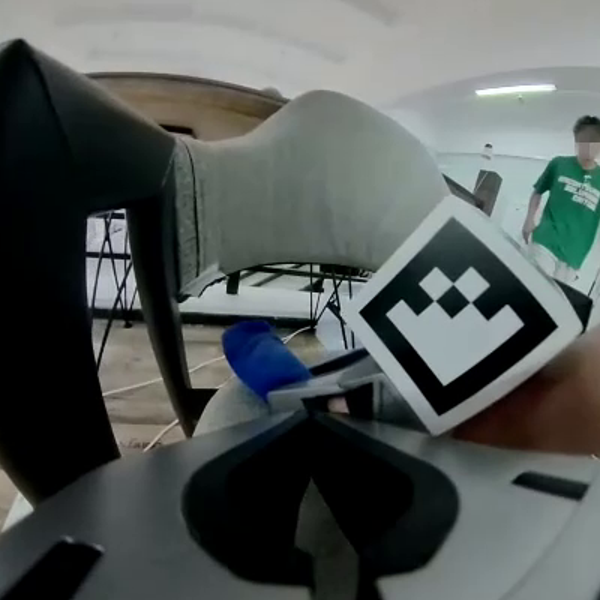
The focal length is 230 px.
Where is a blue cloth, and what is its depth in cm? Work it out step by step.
Pixel: (261, 362)
Opposite edges: (239, 379), (281, 342)
Size in the image = sqrt((281 - 239)^2 + (379 - 342)^2) = 56 px
Real size: about 5.0 cm
Depth = focal length * real size / size in the image = 230 * 5.0 / 56 = 20.5 cm
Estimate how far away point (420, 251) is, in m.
0.077
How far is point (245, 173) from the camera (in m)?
0.185
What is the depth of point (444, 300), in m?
0.072
